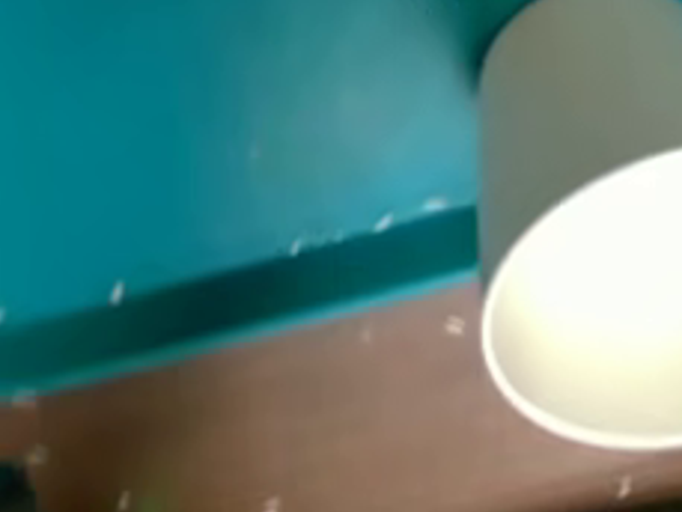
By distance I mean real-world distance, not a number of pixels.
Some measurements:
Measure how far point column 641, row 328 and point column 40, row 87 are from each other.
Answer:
Approx. 6.0 in
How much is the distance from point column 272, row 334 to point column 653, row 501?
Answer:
Approx. 6.1 in
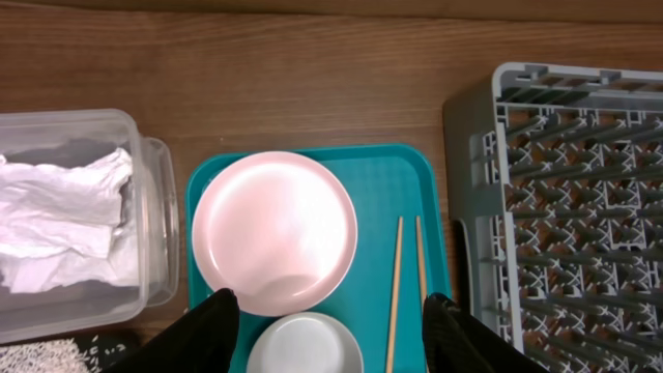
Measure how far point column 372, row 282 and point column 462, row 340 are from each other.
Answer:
Approx. 14.0 in
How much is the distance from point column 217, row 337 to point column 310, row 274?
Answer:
Approx. 13.1 in
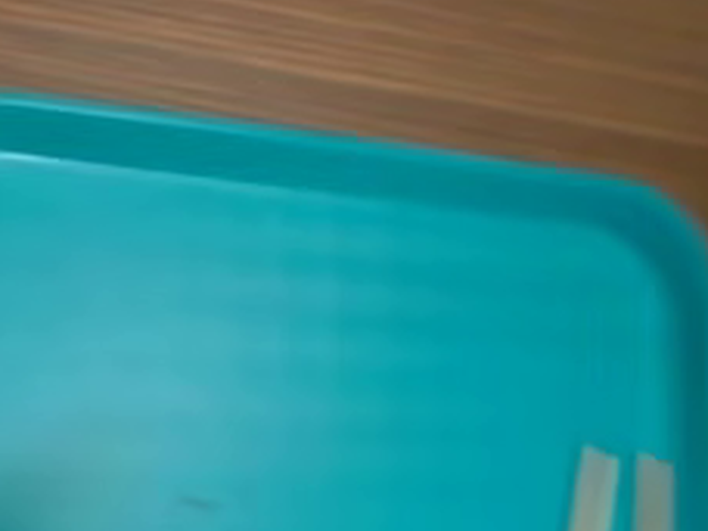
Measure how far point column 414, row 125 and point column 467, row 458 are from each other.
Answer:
Approx. 4.5 in
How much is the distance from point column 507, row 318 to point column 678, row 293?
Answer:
Approx. 2.7 in
